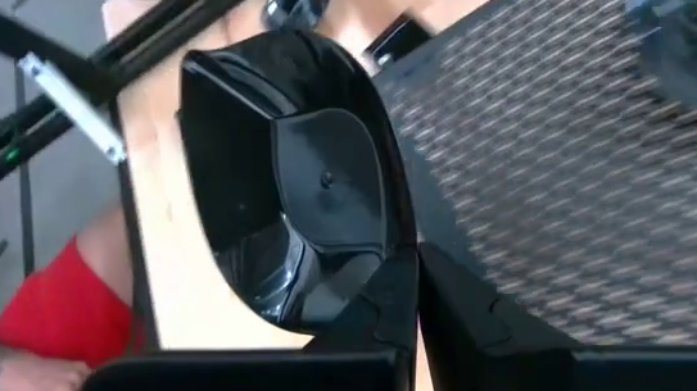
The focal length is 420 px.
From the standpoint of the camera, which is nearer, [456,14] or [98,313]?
[456,14]

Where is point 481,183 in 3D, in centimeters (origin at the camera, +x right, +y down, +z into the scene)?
(7.0, -0.6, 21.4)

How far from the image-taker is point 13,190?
6.336 ft

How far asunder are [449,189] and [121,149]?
49.7 centimetres

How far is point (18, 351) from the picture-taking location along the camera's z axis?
2.077 feet

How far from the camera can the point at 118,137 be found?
0.569 metres

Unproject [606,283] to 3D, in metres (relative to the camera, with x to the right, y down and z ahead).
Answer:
(0.115, 0.040, 0.178)

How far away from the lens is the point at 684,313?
0.162 meters

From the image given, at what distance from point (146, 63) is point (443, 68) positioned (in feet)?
1.599

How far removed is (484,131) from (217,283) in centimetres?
34.1

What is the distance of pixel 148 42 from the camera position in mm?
584

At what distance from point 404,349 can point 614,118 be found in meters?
0.192

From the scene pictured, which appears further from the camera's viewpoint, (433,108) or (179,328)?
(179,328)

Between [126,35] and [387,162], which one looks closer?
[387,162]

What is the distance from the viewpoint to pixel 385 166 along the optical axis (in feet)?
0.380

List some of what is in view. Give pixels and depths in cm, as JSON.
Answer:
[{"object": "black dish", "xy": [304, 199], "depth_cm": 13.7}]

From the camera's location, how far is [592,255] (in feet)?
0.602

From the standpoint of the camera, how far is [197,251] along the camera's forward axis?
0.478 metres
